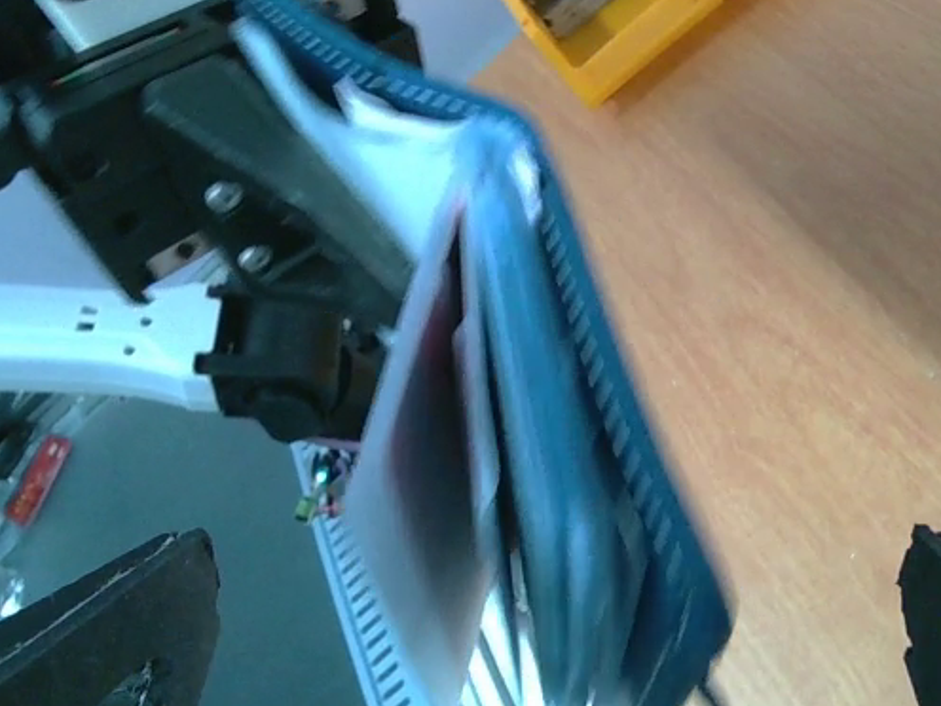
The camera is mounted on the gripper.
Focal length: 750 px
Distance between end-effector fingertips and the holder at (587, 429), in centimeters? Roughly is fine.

2cm

